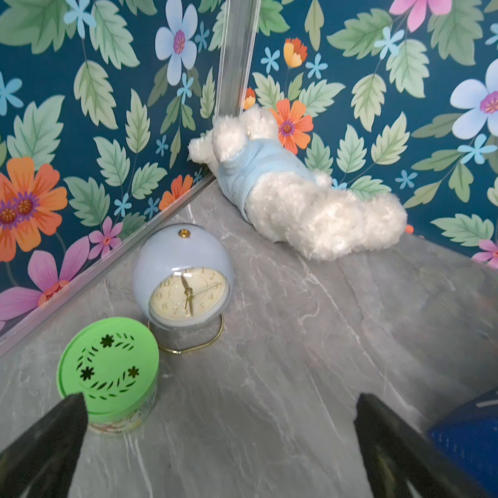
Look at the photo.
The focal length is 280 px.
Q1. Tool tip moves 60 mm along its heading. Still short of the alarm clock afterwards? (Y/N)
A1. Y

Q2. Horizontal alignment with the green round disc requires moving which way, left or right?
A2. I'd say left.

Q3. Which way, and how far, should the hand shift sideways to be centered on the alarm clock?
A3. Estimate: 33 mm to the left.

